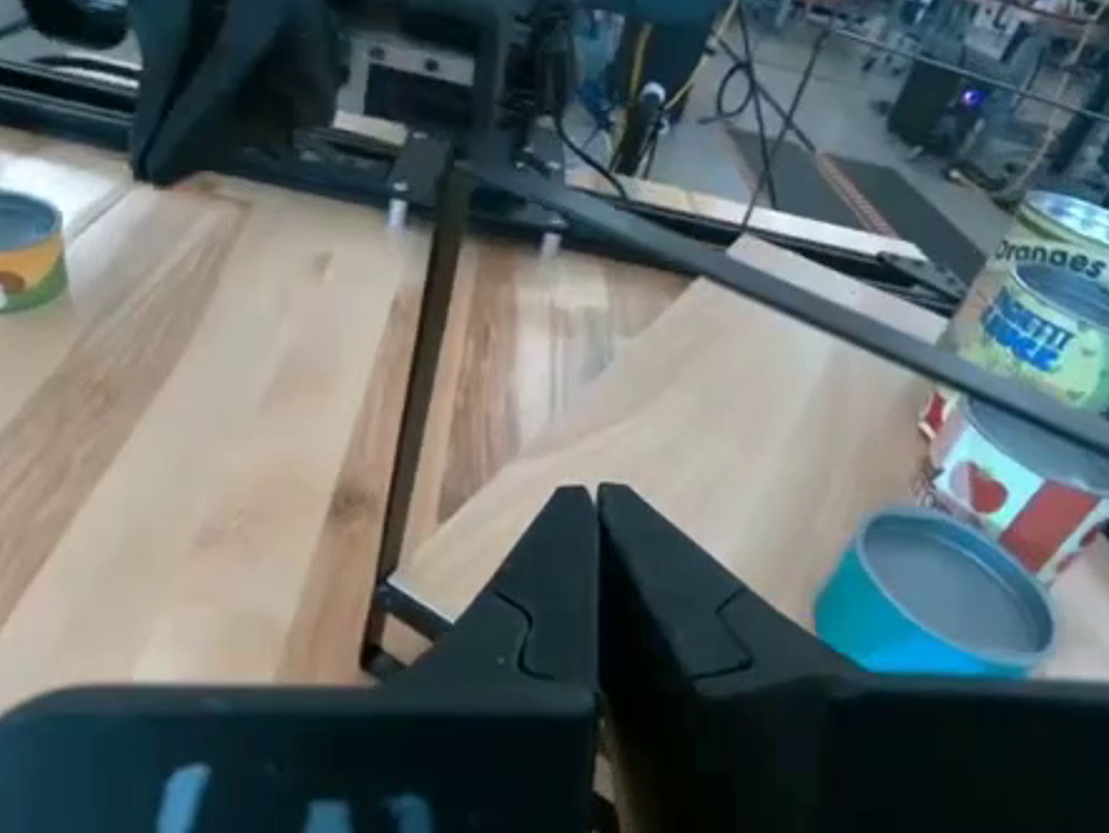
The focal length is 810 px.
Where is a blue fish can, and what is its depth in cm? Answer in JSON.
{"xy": [932, 605], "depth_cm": 25.0}
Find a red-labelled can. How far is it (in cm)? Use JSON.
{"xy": [1022, 482], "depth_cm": 28.0}
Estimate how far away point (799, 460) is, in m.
0.35
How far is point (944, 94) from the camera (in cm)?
410.6
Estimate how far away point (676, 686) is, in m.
0.07
